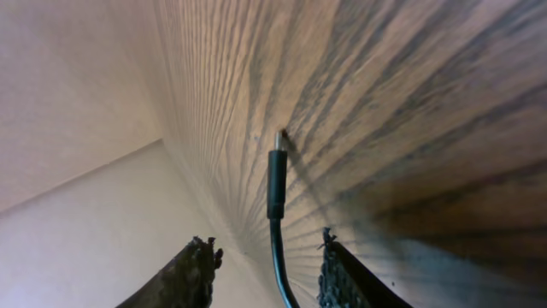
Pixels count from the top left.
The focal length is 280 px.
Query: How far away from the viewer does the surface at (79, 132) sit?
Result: I'd say 0.567 meters.
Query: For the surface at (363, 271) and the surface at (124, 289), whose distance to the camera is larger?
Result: I'd go with the surface at (124, 289).
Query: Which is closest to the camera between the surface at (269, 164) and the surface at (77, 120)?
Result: Looks like the surface at (269, 164).
